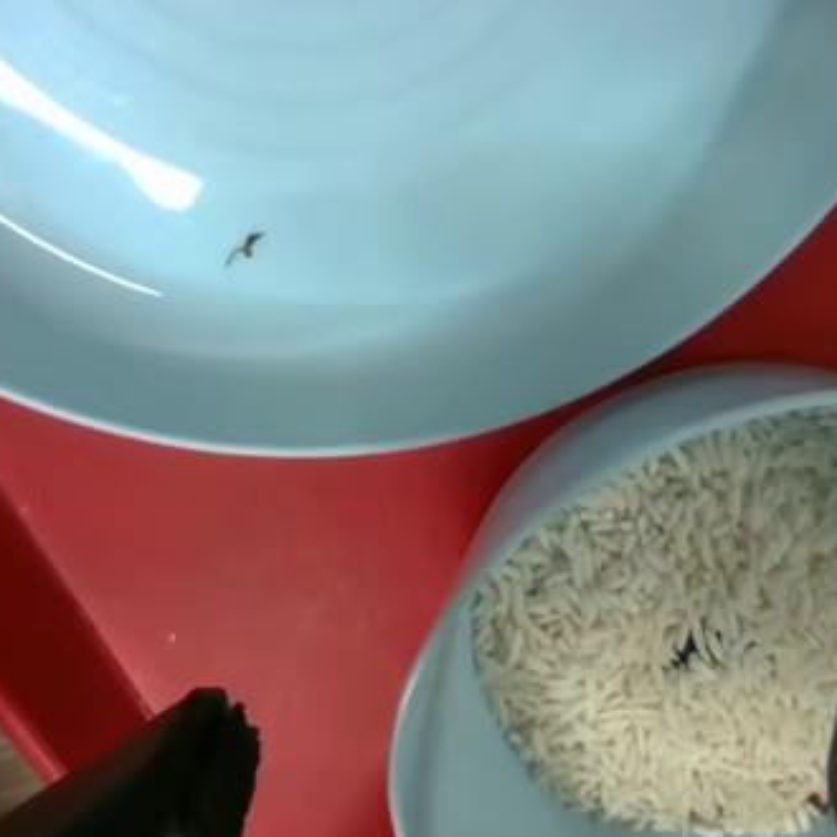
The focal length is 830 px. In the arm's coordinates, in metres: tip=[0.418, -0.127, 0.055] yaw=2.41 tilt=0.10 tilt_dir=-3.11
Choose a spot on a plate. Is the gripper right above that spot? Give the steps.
Plate: at (295, 216)
Going straight down, the gripper lands at: (514, 510)
Offset right in the image: about -0.034 m
Offset up in the image: about 0.051 m
Image right, in the arm's axes = (cos(yaw), sin(yaw)) = (cos(2.41), sin(2.41)) = (-0.744, 0.668)
Image up, in the arm's axes = (-sin(yaw), cos(yaw)) = (-0.668, -0.744)
Move = offset right * image right + offset up * image up = -0.034 * (-0.744, 0.668) + 0.051 * (-0.668, -0.744) = (-0.009, -0.061) m
New position = tip + move = (0.418, -0.127) + (-0.009, -0.061) = (0.409, -0.188) m
Length of the move = sqrt((-0.009)^2 + (-0.061)^2) = 0.062 m
Lined up (within 0.02 m)? 0.062 >= 0.02, so no
